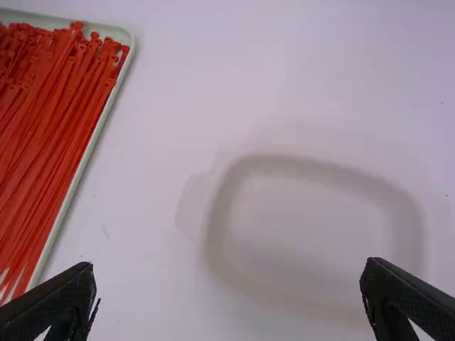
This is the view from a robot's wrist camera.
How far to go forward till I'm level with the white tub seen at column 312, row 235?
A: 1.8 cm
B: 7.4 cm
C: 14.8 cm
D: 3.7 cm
C
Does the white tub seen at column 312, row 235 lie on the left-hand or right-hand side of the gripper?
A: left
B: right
B
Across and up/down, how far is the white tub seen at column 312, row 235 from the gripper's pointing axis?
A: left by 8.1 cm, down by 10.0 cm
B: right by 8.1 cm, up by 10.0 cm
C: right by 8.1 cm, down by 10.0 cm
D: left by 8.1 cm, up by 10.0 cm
C
